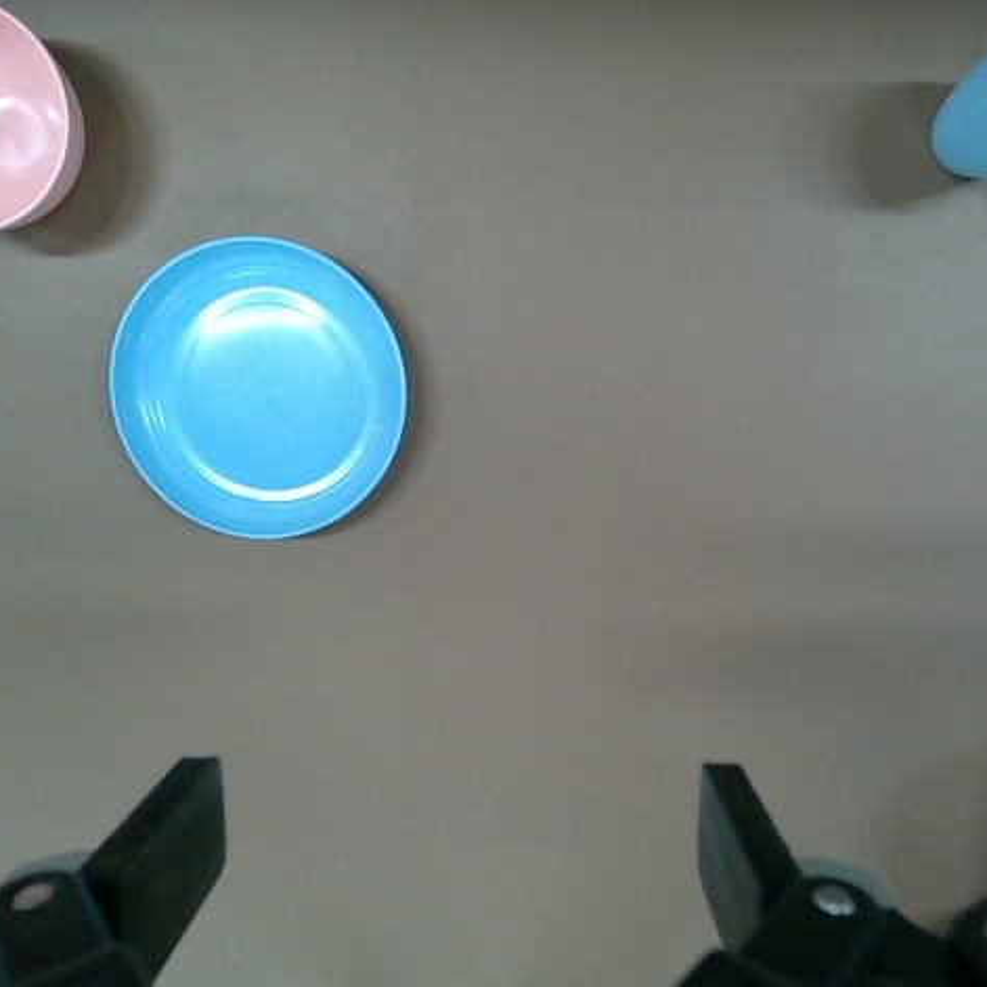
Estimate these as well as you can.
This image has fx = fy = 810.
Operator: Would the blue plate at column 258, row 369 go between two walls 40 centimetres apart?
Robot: Yes.
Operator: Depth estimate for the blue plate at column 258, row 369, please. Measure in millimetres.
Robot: 544
